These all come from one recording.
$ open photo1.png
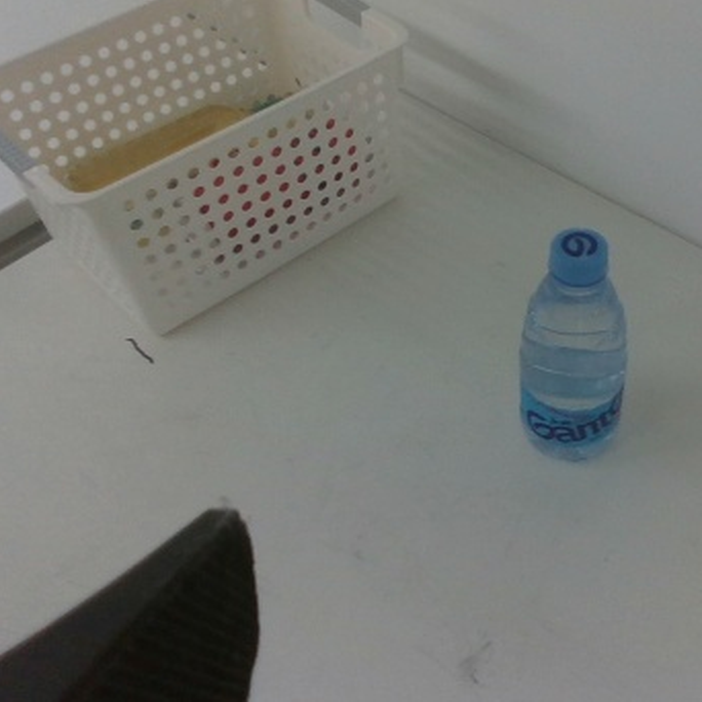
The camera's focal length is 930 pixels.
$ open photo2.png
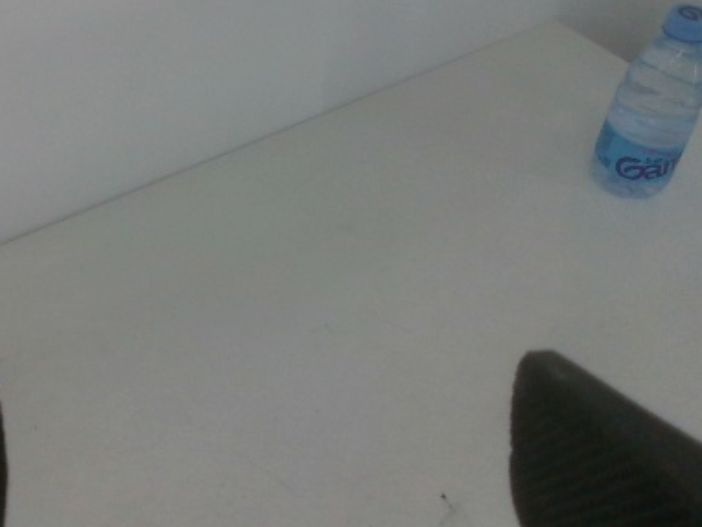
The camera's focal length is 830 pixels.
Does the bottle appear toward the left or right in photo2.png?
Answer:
right
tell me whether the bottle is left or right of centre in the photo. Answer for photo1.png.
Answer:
right
